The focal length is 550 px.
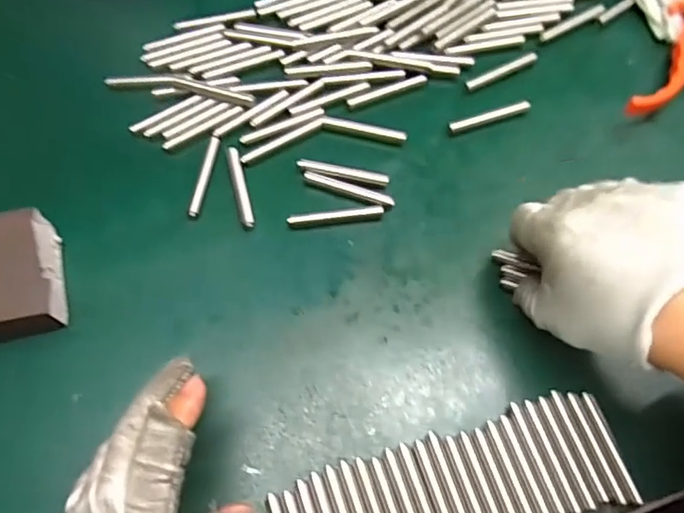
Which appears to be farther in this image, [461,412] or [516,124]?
[516,124]

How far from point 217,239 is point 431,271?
0.437 ft

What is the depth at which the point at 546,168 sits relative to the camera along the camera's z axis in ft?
1.184

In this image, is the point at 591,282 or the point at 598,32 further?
the point at 598,32

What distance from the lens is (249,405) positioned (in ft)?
0.975

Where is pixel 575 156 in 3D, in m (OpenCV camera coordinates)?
(0.153, -0.065, 0.366)

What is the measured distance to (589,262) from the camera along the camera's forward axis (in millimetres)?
244

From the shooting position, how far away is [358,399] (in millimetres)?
296

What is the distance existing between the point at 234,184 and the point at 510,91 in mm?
202

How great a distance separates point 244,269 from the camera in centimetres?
33.4

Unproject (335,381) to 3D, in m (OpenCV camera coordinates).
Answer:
(-0.004, 0.069, 0.301)

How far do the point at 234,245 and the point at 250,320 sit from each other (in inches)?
2.00

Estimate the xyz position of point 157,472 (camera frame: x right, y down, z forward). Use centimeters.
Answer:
(-7.3, 8.6, 21.2)

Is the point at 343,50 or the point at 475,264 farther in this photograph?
the point at 343,50

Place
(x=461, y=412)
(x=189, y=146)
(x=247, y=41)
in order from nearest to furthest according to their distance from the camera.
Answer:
1. (x=461, y=412)
2. (x=189, y=146)
3. (x=247, y=41)

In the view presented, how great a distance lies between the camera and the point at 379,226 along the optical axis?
1.128 feet

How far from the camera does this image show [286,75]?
1.273 ft

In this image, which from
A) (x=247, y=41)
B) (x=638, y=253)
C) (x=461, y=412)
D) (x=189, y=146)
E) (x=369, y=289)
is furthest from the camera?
(x=247, y=41)

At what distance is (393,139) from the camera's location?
0.371 metres

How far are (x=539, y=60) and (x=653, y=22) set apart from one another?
0.095 metres

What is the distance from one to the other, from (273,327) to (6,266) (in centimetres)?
14.8

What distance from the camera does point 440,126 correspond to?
38.0cm
